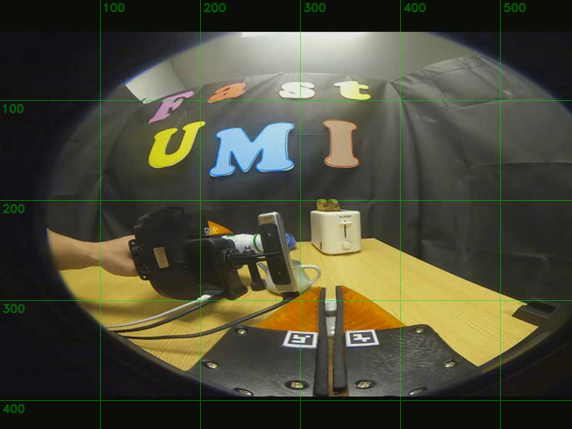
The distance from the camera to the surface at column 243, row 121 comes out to 31.1 inches.
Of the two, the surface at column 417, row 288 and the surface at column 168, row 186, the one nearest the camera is the surface at column 417, row 288.
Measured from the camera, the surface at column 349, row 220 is 21.8 inches away.
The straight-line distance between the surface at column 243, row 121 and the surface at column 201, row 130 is 8.6 inches.
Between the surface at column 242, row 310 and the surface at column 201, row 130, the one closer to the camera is the surface at column 242, row 310.
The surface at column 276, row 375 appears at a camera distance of 1.7 inches.
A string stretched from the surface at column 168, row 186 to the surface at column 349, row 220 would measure 32.5 inches.
